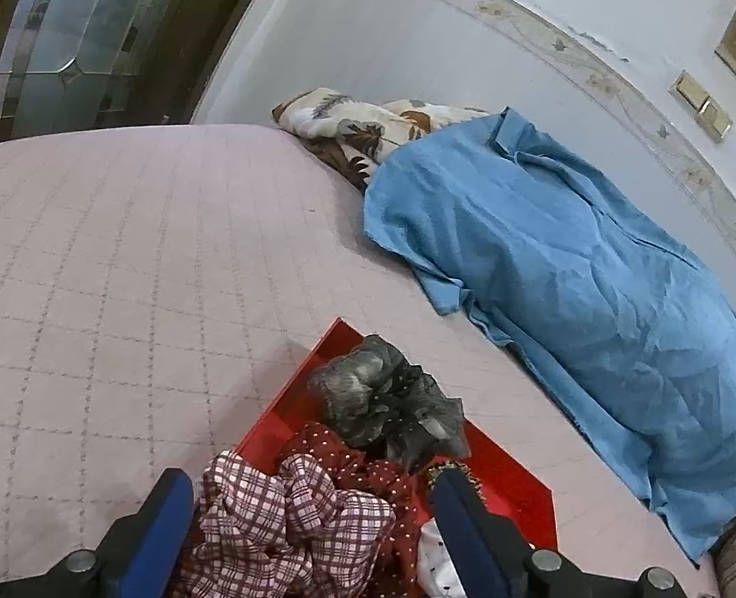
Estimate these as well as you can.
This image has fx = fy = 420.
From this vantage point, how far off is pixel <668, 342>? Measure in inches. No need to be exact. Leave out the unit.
22
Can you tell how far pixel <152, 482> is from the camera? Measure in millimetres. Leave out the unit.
160
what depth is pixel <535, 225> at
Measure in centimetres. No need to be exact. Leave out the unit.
66
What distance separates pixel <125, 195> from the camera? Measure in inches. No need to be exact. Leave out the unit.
13
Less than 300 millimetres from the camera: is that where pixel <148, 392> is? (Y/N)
Y
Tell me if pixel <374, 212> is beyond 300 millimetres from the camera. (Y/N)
Y
